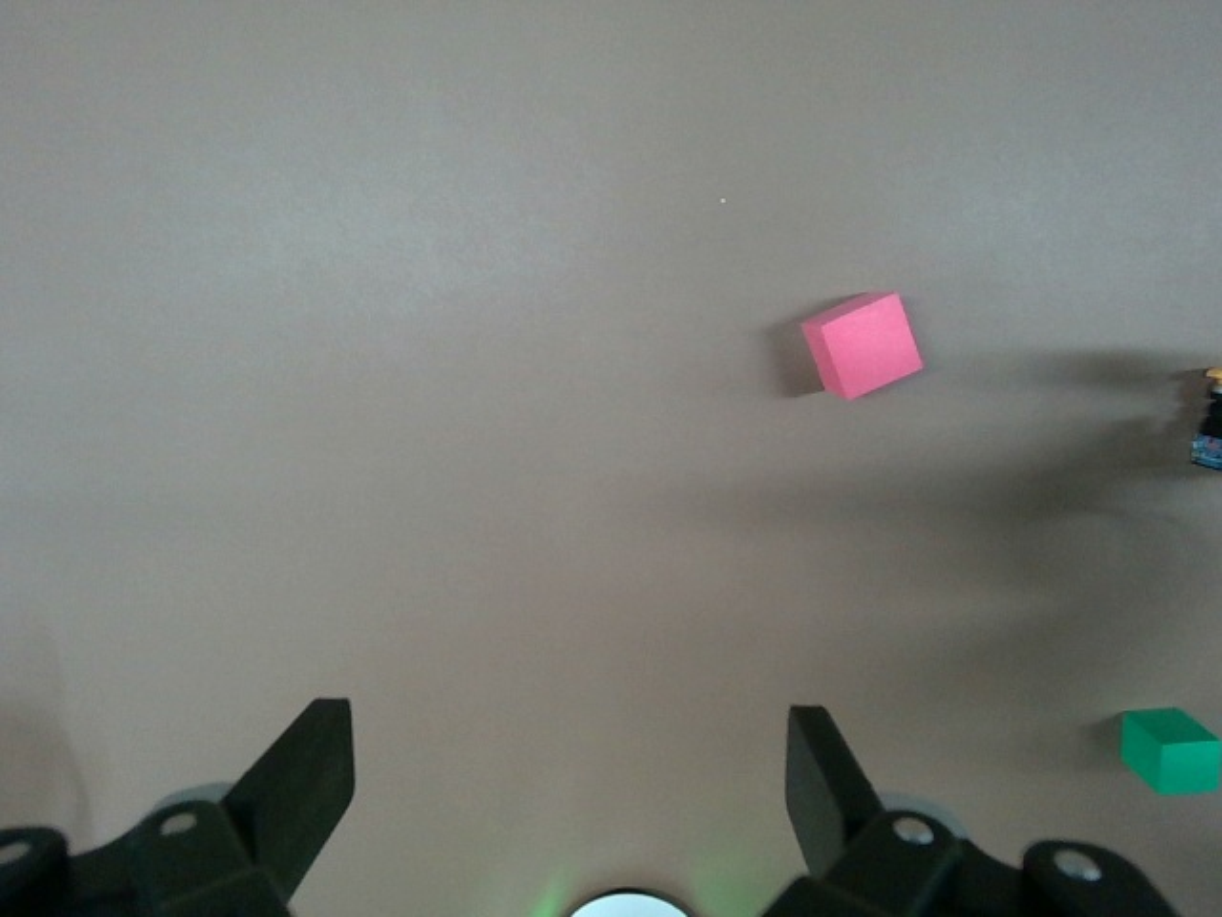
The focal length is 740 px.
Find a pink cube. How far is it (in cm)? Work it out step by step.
Position in the image: (863, 344)
Edge pixels: (847, 302), (879, 386)
Size in pixels = √((879 − 847)² + (386 − 302)²) = 90 px
Real size ≈ 6.5 cm
Depth = focal length × real size ÷ size in pixels = 740 × 6.5 ÷ 90 = 53.4 cm
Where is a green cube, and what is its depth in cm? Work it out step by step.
Position in the image: (1173, 753)
Edge pixels: (1171, 709), (1171, 793)
Size in pixels = 793 − 709 = 84 px
Real size ≈ 7.1 cm
Depth = focal length × real size ÷ size in pixels = 740 × 7.1 ÷ 84 = 62.5 cm
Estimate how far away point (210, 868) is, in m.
0.093
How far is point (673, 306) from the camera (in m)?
0.587
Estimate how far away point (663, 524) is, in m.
0.628
